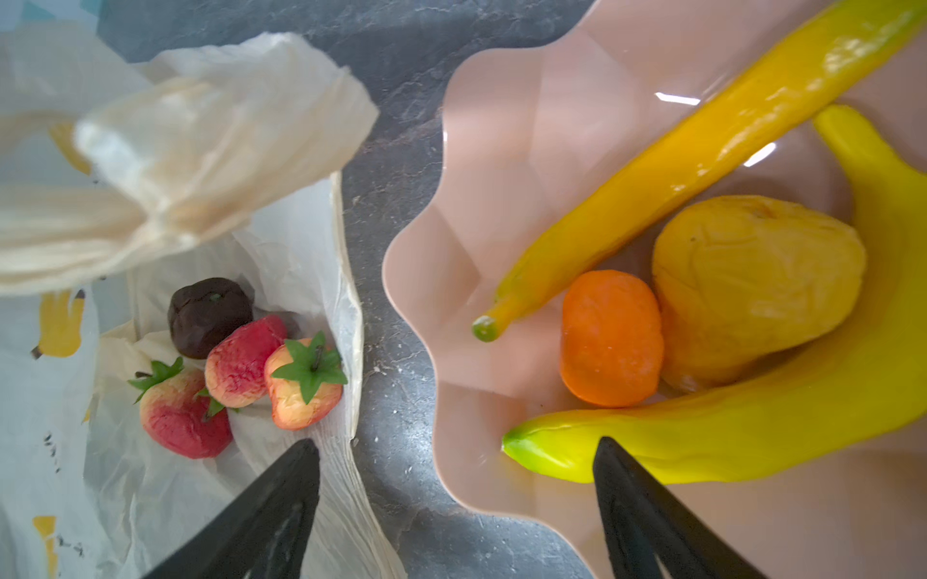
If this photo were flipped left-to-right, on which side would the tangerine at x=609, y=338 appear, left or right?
left

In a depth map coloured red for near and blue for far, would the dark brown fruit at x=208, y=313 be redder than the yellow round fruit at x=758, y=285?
no

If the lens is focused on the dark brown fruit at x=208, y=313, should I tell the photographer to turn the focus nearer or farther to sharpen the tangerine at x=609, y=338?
nearer

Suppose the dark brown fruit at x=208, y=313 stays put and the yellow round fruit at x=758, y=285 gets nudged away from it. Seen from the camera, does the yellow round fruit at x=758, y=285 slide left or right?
right

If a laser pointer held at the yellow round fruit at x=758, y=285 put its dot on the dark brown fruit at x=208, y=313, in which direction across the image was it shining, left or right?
left

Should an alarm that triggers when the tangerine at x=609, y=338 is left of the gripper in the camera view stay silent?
yes

